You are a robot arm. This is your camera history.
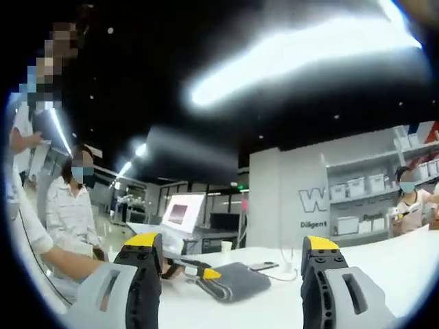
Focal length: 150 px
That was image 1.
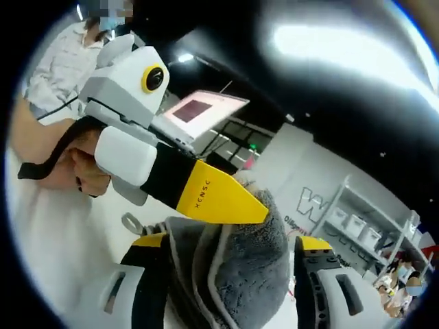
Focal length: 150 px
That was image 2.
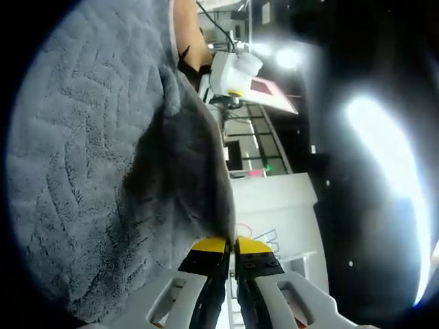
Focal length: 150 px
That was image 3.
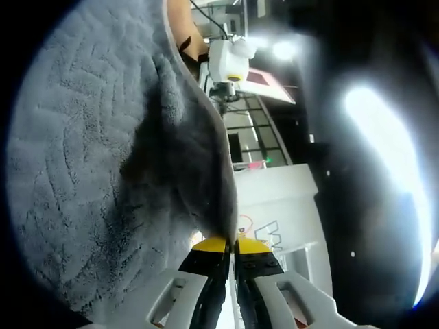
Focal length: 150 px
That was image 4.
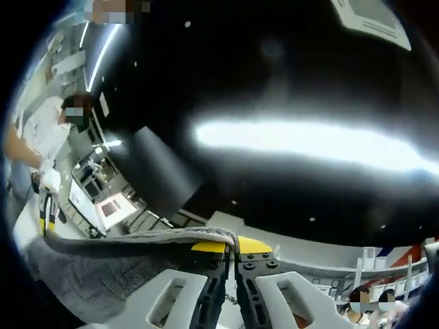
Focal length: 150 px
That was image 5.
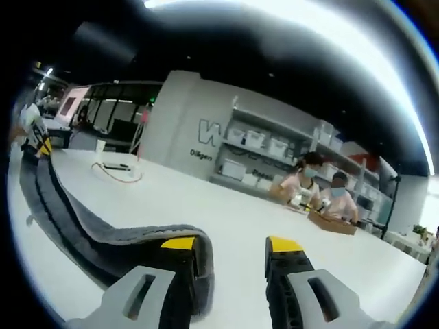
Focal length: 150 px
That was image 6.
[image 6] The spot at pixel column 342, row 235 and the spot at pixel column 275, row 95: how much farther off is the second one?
About 6.8 feet.

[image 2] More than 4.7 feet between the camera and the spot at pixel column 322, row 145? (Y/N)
Y.

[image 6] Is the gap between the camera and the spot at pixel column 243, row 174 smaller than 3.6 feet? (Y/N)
N.

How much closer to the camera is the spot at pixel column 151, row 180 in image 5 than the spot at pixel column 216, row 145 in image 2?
11.3 feet.

